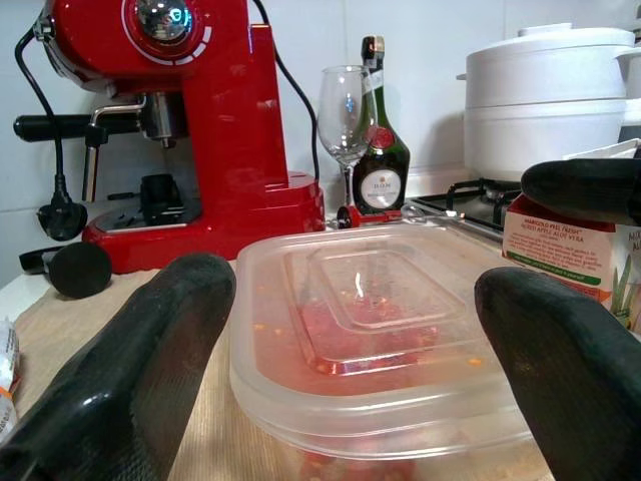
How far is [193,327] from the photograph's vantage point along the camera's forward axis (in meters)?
0.08

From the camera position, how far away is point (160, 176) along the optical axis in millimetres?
545

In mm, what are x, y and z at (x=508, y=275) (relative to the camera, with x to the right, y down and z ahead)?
(41, 7, 91)

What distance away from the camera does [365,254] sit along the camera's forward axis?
0.25 metres

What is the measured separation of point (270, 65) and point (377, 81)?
0.580 feet

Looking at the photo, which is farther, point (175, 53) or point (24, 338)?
point (175, 53)

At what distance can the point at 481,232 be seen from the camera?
455mm

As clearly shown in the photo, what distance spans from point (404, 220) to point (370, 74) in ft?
0.68

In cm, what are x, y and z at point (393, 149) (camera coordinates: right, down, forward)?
(9.9, -12.9, 56.5)

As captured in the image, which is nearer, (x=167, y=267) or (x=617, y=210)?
(x=167, y=267)

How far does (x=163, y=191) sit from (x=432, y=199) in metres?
0.39

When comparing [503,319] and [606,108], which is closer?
[503,319]

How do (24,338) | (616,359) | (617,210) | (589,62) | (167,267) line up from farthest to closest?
(589,62)
(24,338)
(617,210)
(167,267)
(616,359)

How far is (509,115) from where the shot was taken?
504 mm

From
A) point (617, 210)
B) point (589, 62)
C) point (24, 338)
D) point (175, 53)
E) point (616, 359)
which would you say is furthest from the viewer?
point (589, 62)

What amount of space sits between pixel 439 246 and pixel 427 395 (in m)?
0.15

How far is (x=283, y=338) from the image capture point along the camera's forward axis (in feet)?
0.53

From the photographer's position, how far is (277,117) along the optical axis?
18.26 inches

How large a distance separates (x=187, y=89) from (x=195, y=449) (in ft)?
1.11

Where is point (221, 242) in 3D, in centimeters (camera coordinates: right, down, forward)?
(-10.5, -0.1, 43.6)

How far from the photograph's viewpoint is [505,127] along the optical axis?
1.676 ft

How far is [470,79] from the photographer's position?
558mm

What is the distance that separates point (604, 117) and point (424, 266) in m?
0.41
